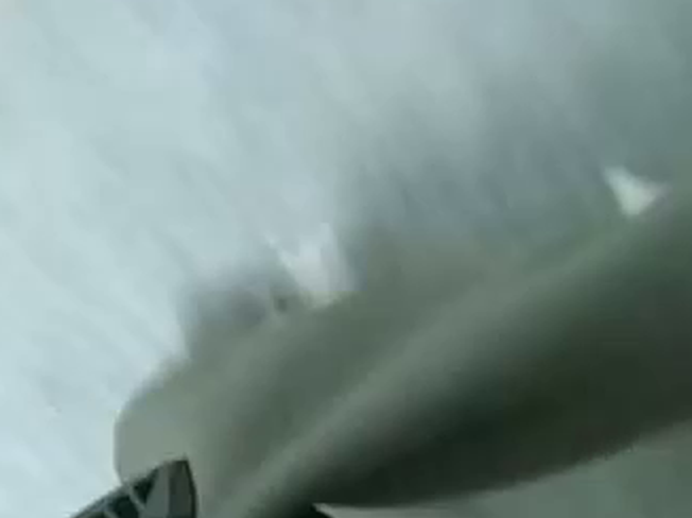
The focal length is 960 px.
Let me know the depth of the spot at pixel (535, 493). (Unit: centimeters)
27.6

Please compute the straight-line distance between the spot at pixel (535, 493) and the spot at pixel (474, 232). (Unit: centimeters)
9.1

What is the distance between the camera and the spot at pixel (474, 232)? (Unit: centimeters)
32.5

